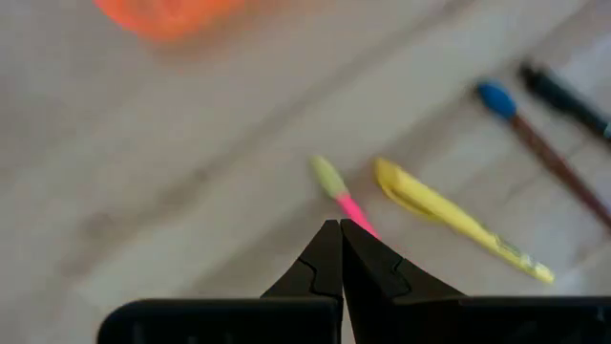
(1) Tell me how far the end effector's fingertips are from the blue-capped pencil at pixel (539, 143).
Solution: ~158 mm
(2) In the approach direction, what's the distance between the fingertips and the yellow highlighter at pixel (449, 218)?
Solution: ~65 mm
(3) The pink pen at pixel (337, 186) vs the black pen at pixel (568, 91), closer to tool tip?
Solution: the pink pen
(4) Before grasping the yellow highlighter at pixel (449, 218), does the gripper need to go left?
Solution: no
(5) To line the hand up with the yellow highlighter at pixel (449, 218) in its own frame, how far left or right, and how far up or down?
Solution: 73 mm right, 30 mm down
